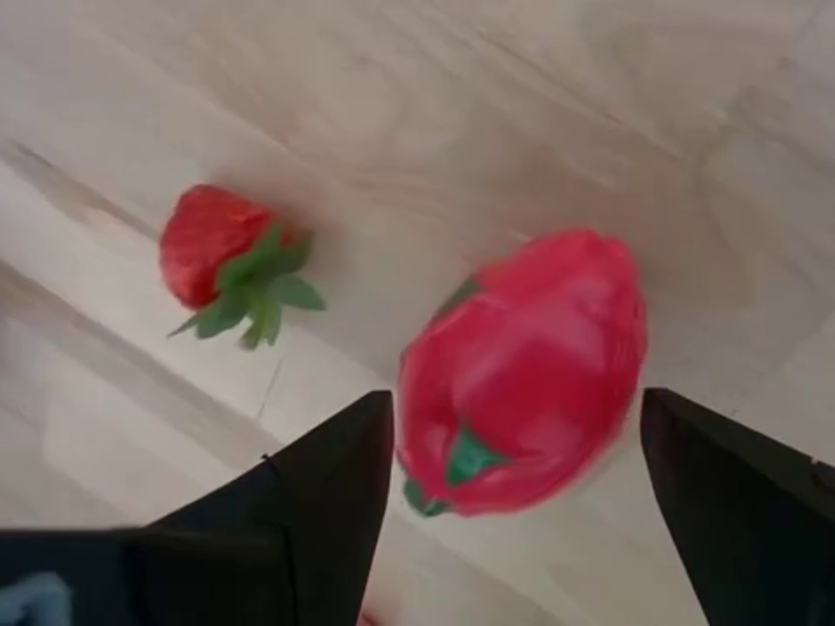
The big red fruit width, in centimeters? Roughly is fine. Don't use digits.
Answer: Five centimetres.
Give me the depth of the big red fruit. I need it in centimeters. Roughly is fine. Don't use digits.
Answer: Ten centimetres.
